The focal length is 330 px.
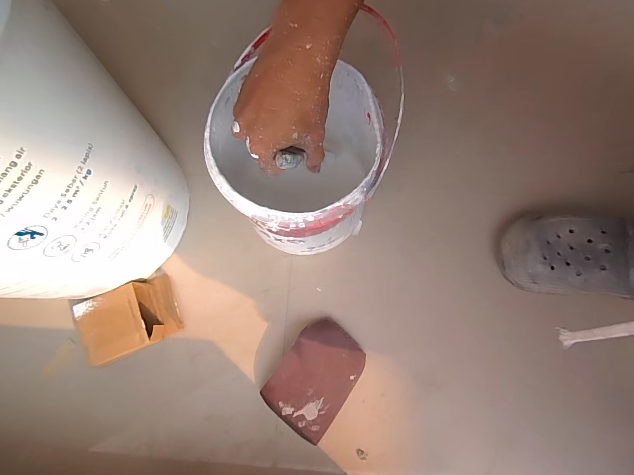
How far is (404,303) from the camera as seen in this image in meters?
0.490

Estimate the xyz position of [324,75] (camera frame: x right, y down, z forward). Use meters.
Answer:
(0.006, -0.127, 0.258)

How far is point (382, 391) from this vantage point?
440 millimetres

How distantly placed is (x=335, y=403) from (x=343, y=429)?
3.4 cm

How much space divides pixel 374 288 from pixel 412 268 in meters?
0.070

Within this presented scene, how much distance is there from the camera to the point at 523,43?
1.964ft

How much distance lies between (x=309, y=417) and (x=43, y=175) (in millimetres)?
382

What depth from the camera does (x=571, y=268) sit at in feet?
1.374

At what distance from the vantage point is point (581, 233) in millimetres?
434

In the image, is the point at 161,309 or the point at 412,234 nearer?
the point at 161,309

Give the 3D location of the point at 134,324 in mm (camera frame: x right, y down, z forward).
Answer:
(-239, 114, 431)

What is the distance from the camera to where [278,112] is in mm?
271

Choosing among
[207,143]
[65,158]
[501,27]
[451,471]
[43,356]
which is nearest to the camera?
[65,158]

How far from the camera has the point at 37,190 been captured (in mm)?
244

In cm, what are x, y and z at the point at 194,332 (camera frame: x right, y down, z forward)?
(-17.3, 13.4, 46.3)

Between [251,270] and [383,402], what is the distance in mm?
257

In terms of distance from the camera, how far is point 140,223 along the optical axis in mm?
377

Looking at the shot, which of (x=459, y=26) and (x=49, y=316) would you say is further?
(x=459, y=26)

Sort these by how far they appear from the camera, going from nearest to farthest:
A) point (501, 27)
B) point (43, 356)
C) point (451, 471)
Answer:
point (451, 471)
point (43, 356)
point (501, 27)

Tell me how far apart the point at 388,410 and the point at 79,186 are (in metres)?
0.431

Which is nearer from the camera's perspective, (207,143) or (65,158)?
(65,158)

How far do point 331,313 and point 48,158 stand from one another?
350mm

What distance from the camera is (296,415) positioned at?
424 millimetres
